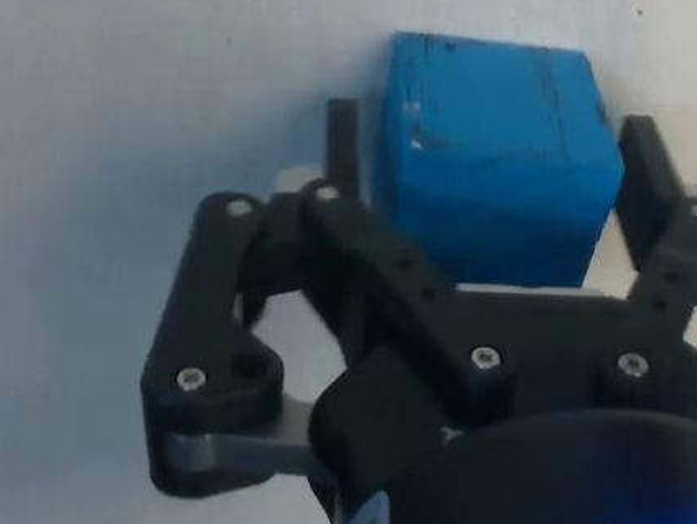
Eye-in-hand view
Less than 300 mm from the camera: is that where the blue cube seen at (500, 150) is?
Answer: Yes.
Less than 300 mm from the camera: is that where the surface at (183, 48) is?
Answer: Yes.
Less than 400 mm from the camera: is that where the surface at (500, 145) is?
Answer: Yes.
Less than 400 mm from the camera: is that where the surface at (305, 345) is?
Answer: Yes.
Less than 100 mm from the camera: is that where the surface at (20, 81) is?
Answer: No.
Less than 170 mm from the camera: is that where the surface at (175, 523) is?
Answer: No.
